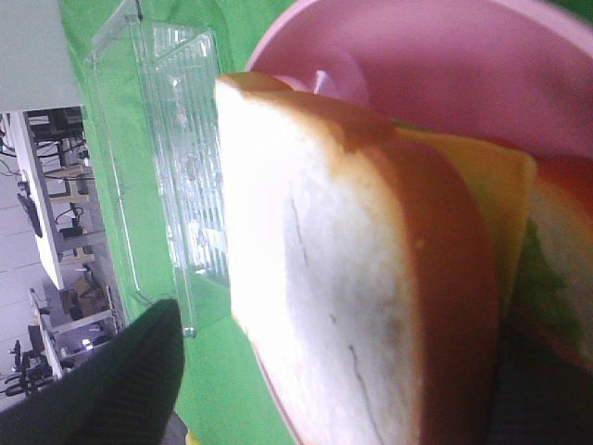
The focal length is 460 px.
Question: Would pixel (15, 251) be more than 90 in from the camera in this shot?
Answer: Yes

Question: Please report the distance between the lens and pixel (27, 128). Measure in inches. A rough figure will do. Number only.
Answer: 76

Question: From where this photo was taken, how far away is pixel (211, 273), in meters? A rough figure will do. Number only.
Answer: 0.29

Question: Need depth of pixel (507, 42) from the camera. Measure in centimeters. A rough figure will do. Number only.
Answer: 12

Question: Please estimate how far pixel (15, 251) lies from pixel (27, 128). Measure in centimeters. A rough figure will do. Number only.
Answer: 396

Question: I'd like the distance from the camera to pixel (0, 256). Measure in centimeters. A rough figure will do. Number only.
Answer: 514

